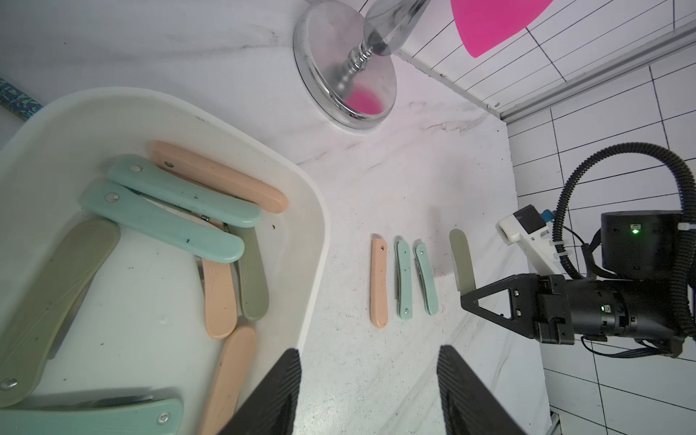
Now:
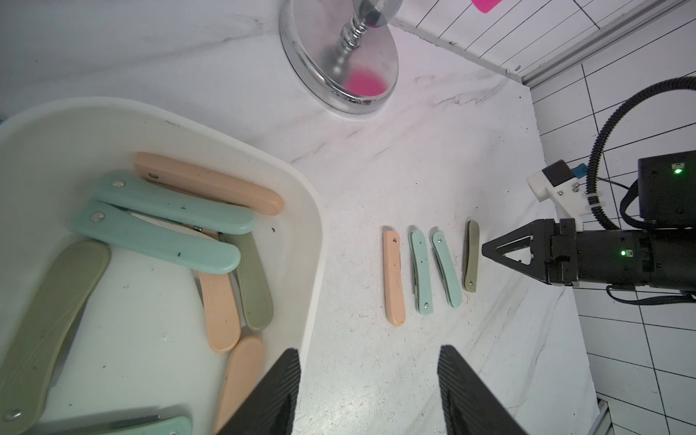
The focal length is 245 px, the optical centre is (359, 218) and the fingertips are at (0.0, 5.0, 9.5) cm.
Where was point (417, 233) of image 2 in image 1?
[403, 244]
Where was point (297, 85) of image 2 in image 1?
[305, 96]
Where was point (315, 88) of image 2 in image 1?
[320, 100]
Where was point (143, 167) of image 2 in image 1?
[162, 155]
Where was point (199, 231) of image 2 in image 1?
[206, 221]
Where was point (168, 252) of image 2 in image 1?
[177, 237]
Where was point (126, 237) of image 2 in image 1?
[138, 220]
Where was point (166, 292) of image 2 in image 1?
[169, 276]
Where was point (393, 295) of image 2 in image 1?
[377, 298]
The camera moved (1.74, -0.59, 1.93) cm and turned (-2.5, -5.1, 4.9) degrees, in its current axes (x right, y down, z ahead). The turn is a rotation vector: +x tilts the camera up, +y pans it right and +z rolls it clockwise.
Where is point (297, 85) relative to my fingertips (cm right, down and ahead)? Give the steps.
Match in image 1: (305, 96)
Lens distortion: small
Corrected for the turn = (305, 96) rotated by (2.5, 5.1, -4.9) degrees = (316, 89)
Parallax in x = 316 − 297 = 19 px
Pixels from centre = 316 − 359 = -43 px
Depth = (focal length × move right − pixels from centre × move ahead) / parallax = (245 × 1.74 − (-43) × 1.93) / 19 = (426.3 − (-82.99)) / 19 = 509.29 / 19 = 26.8 cm
Right of the camera ≈ -6.8 cm
Down from the camera ≈ -13.7 cm
From the fingertips = (right, down, depth) − fingertips = (-6.8, -13.7, 26.8) − (0.0, 5.0, 9.5) = (-6.8, -18.7, 17.3) cm
Between the fingers? no
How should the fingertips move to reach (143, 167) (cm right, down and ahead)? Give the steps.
Match in image 1: (162, 155)
Lens distortion: small
Corrected for the turn = (162, 155) rotated by (2.5, 5.1, -4.9) degrees = (189, 163)
Parallax in x = 189 − 143 = 46 px
Pixels from centre = 189 − 359 = -170 px
Depth = (focal length × move right − pixels from centre × move ahead) / parallax = (245 × 1.74 − (-170) × 1.93) / 46 = (426.3 − (-328.1)) / 46 = 754.4 / 46 = 16.4 cm
Right of the camera ≈ -14.6 cm
Down from the camera ≈ -3.2 cm
From the fingertips = (right, down, depth) − fingertips = (-14.6, -3.2, 16.4) − (0.0, 5.0, 9.5) = (-14.6, -8.2, 6.9) cm
Between the fingers? no
